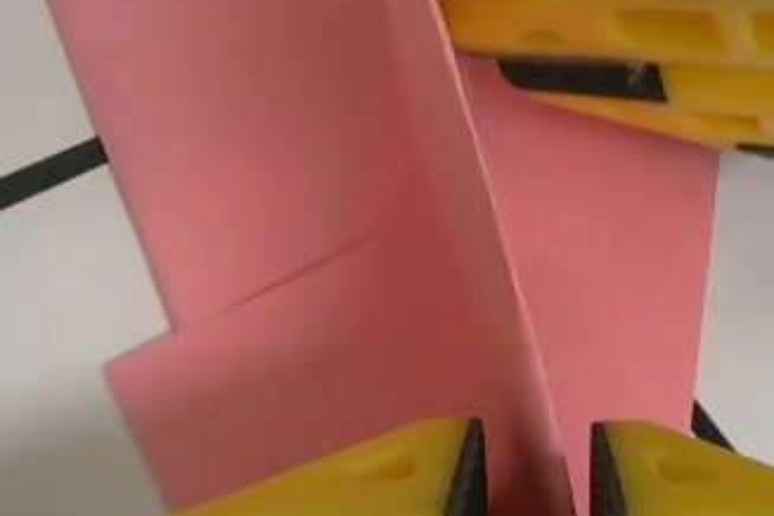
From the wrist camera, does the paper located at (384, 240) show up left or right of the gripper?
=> Left
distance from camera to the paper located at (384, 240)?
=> 12.7 cm
